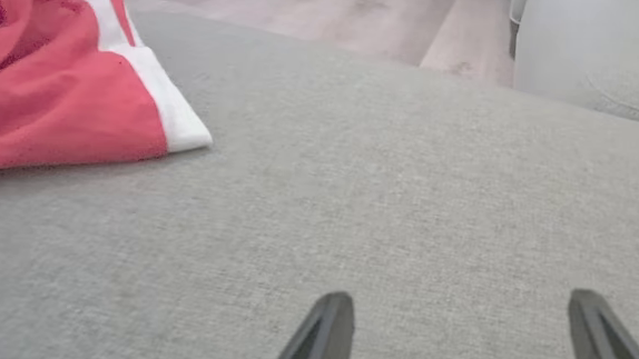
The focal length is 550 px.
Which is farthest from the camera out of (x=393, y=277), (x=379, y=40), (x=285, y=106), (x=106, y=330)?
(x=379, y=40)

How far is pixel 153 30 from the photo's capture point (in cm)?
43.2

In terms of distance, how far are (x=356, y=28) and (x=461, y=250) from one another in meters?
1.602

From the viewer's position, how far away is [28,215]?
9.17 inches

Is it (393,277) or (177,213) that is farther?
(177,213)

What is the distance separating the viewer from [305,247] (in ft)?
0.721

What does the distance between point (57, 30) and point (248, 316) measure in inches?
7.18

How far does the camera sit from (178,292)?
0.652 ft

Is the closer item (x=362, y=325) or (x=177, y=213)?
(x=362, y=325)

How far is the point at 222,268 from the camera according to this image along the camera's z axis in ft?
0.686

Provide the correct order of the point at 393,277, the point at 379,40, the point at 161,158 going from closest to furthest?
the point at 393,277, the point at 161,158, the point at 379,40

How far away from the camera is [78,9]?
31.7 cm

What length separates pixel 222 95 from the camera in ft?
1.099

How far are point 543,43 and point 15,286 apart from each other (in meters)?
0.865

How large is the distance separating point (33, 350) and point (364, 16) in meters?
1.792

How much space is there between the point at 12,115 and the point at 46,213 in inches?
1.82

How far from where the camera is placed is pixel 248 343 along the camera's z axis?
7.12 inches

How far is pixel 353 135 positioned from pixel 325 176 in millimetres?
47

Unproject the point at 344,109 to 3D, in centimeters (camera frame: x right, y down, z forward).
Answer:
(1.5, -4.0, 32.9)

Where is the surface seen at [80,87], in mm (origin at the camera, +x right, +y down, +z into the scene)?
(-95, -36, 260)

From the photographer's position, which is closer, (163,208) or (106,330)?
(106,330)

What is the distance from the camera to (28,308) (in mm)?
194

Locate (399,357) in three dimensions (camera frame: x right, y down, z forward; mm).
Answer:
(25, 59, 175)
